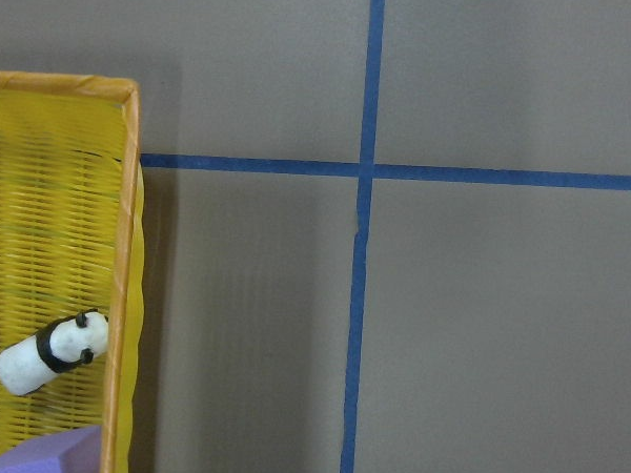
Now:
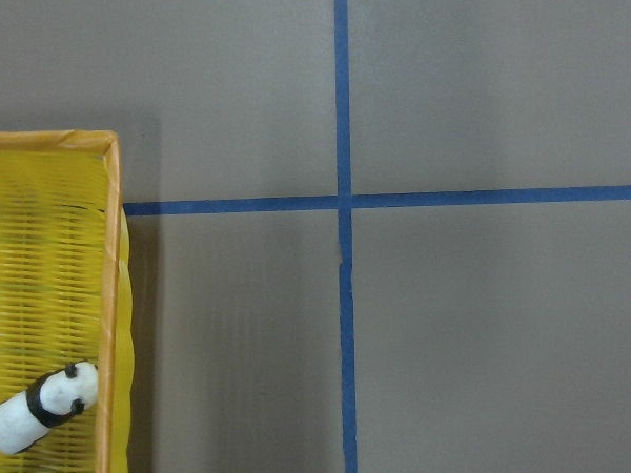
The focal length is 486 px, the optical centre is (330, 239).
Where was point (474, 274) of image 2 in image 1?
[491, 256]
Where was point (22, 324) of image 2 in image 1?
[33, 268]
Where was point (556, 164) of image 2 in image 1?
[589, 149]
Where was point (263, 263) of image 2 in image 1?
[278, 226]
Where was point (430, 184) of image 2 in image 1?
[456, 159]
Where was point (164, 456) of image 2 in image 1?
[168, 406]
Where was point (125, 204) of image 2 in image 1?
[141, 155]
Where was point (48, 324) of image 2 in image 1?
[59, 270]
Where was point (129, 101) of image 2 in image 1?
[149, 45]
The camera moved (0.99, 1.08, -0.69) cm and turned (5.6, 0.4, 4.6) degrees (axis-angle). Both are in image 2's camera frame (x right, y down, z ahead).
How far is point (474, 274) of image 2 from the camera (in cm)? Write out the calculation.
In image 1: (491, 256)
Lens distortion: small
With the camera's turn undone = (491, 256) rotated by (-5.6, -0.4, -4.6) degrees = (491, 291)
Disparity in x = 491 - 474 = 17 px
Pixels from centre = 491 - 330 = 161 px
Depth = (focal length * move right - pixels from centre * move ahead) / disparity = (486 * 0.99 - 161 * (-0.69)) / 17 = (481.14 - (-111.09)) / 17 = 592.23 / 17 = 34.8 cm
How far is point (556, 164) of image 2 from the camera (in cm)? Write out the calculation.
In image 1: (589, 149)
Lens distortion: small
With the camera's turn undone = (589, 149) rotated by (-5.6, -0.4, -4.6) degrees = (575, 178)
Disparity in x = 575 - 556 = 19 px
Pixels from centre = 575 - 330 = 245 px
Depth = (focal length * move right - pixels from centre * move ahead) / disparity = (486 * 0.99 - 245 * (-0.69)) / 19 = (481.14 - (-169.05)) / 19 = 650.19 / 19 = 34.2 cm
